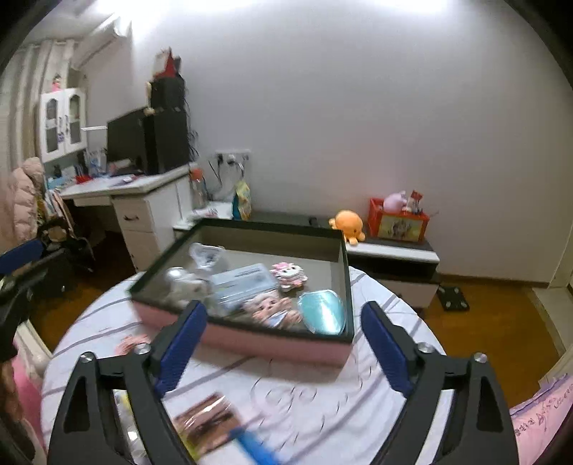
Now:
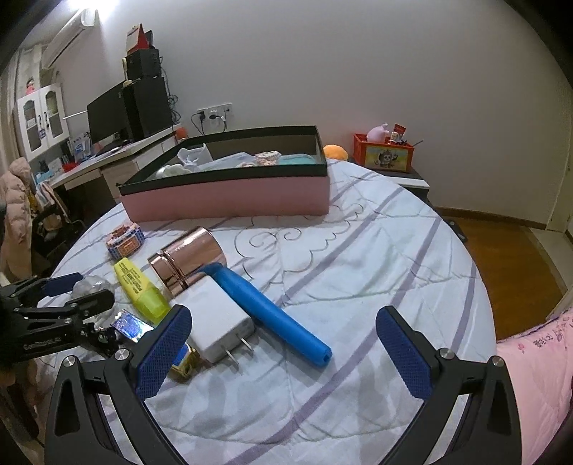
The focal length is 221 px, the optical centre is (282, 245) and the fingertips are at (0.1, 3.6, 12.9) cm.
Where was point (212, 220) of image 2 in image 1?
[228, 357]
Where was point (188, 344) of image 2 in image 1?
out of view
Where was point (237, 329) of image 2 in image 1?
out of view
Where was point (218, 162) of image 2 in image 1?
[235, 276]
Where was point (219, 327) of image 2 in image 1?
out of view
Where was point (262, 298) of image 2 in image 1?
[272, 460]
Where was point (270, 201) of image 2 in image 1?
[290, 354]
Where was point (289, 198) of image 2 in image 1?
[309, 354]
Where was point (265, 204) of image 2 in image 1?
[282, 355]
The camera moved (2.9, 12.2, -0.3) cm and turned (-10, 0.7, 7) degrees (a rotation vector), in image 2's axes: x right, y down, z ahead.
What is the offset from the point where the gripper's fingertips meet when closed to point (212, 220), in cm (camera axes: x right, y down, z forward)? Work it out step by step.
Match in image 1: (228, 357)
Lens distortion: too large to triangulate
Depth by eye ≈ 24.7 cm
Right of the camera ≈ -8.1 cm
Down from the camera ≈ -2.9 cm
From the fingertips = (right, down, depth) - fingertips = (-8.1, -2.9, 24.7) - (0.1, 3.6, 12.9) = (-8.2, -6.5, 11.8) cm
Would closing now pinch that exact spot? no
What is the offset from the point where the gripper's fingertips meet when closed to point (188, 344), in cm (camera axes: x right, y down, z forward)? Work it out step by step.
Match in image 1: out of view, so can't triangulate
Depth by eye ≈ 12.3 cm
Right of the camera ≈ -6.0 cm
Down from the camera ≈ 6.4 cm
From the fingertips = (right, down, depth) - fingertips = (-6.0, 6.4, 12.3) - (0.1, 3.6, 12.9) = (-6.1, 2.8, -0.6) cm
Would closing now pinch that exact spot? no
